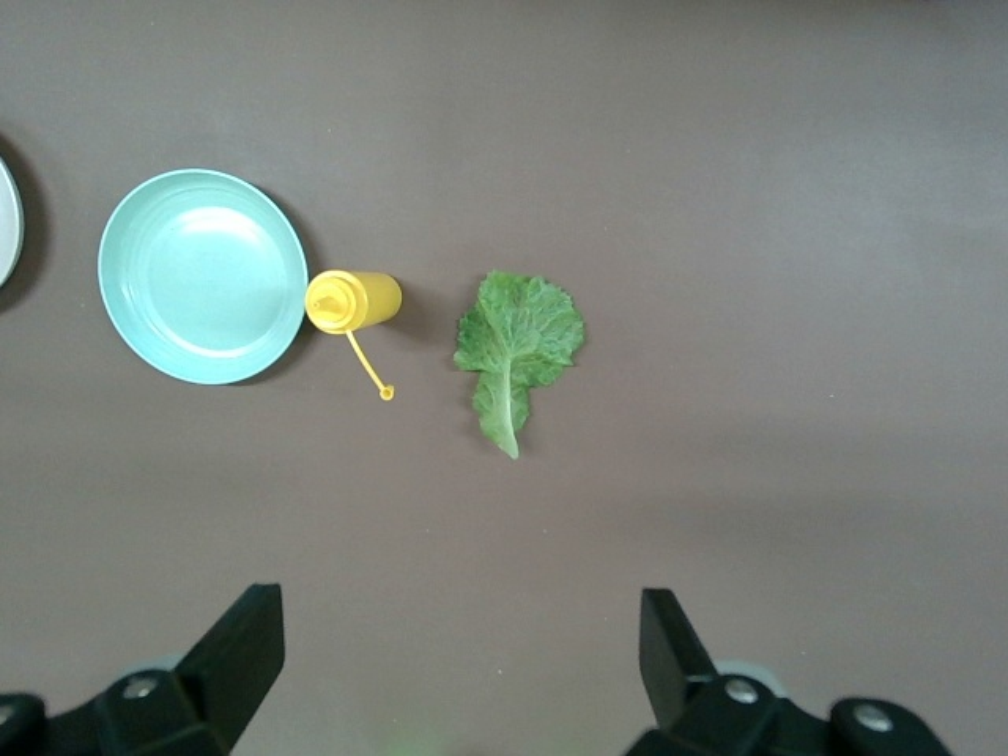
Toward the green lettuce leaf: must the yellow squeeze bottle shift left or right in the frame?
Right.
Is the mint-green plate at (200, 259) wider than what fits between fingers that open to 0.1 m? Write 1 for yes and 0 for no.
1
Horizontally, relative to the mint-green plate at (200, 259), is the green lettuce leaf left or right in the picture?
Right.
